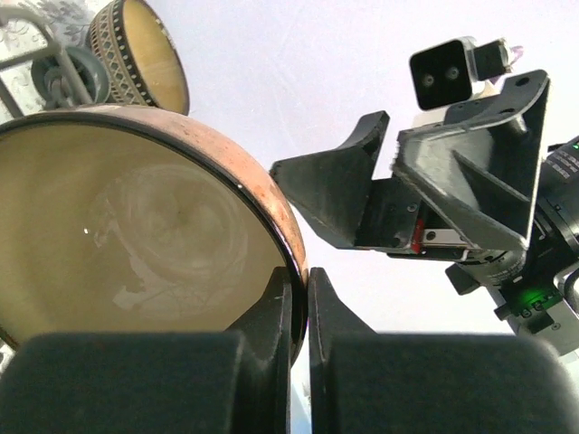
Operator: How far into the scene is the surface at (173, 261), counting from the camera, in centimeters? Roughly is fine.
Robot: 19
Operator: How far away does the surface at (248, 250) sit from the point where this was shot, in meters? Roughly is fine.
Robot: 0.18
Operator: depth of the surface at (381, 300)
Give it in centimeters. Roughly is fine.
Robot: 73
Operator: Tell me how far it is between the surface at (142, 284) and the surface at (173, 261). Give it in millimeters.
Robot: 18
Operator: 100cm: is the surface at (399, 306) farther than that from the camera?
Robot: no
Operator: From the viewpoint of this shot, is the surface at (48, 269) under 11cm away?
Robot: no
